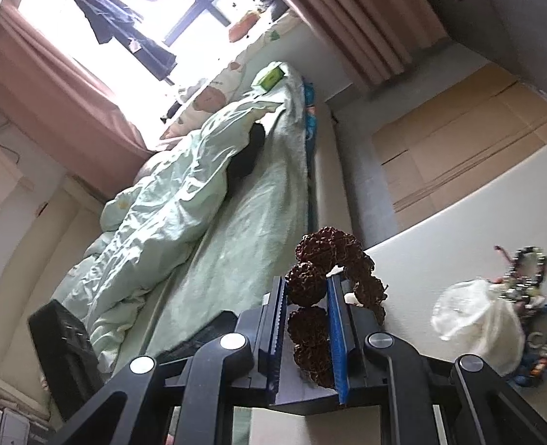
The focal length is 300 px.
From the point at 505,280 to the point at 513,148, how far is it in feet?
2.563

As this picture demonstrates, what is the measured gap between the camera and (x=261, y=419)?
0.978 ft

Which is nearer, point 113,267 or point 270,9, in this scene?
point 113,267

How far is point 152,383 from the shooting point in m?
0.067

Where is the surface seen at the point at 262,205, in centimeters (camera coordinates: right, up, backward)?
(-2.5, 3.7, -64.7)

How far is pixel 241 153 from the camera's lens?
794 mm

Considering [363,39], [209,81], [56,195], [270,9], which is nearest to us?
[363,39]

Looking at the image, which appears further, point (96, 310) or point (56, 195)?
point (56, 195)

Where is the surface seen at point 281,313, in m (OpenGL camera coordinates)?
(0.002, -0.032, -0.103)

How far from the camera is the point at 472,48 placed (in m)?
1.030

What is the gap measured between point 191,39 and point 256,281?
8.486 feet

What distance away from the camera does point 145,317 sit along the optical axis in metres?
0.772

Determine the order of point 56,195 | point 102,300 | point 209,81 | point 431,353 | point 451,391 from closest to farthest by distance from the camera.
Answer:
point 451,391 < point 431,353 < point 102,300 < point 209,81 < point 56,195

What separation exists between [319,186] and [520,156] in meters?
0.639

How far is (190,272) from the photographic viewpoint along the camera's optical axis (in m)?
0.690

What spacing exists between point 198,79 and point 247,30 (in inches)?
20.41

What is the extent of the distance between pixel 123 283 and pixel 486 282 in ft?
3.051

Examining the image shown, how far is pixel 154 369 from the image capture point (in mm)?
71

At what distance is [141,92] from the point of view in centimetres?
231.3

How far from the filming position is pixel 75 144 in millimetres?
1852

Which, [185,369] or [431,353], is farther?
[431,353]

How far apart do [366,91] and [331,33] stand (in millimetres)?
379

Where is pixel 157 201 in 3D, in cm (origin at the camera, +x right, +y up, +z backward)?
(-49.5, 8.4, -120.6)
